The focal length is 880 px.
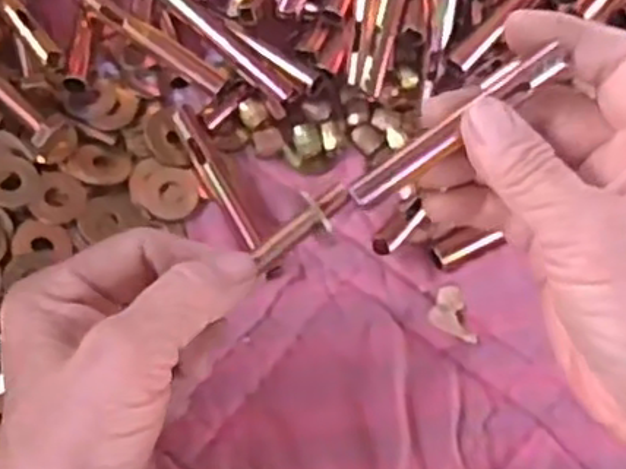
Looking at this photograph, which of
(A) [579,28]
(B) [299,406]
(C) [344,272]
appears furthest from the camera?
(C) [344,272]

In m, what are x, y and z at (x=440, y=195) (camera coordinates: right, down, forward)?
(0.043, -0.014, 0.312)

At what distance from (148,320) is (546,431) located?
184mm

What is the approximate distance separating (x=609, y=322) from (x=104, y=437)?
5.79 inches

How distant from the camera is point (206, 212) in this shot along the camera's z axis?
38.4cm

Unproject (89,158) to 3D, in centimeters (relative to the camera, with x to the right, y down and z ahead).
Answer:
(-9.9, -3.4, 38.3)

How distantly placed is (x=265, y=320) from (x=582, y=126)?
0.476 feet

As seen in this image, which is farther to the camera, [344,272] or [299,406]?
[344,272]

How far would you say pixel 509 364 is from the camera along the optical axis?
372 mm

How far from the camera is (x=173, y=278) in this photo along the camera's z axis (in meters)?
0.267

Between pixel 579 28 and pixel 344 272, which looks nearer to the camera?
pixel 579 28

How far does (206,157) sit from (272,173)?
34 millimetres

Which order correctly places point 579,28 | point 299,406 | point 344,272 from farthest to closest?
point 344,272, point 299,406, point 579,28

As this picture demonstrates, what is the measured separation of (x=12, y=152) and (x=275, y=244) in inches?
5.60

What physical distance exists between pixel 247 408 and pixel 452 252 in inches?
4.24

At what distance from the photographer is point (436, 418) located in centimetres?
35.9

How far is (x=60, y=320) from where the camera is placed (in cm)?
27.2

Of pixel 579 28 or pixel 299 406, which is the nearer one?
pixel 579 28

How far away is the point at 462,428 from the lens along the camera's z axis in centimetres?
36.1

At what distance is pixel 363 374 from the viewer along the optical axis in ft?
1.185

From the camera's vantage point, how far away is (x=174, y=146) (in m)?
0.391

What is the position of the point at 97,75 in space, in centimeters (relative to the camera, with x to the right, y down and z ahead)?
(-10.2, -7.5, 40.4)

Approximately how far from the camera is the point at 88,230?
364mm
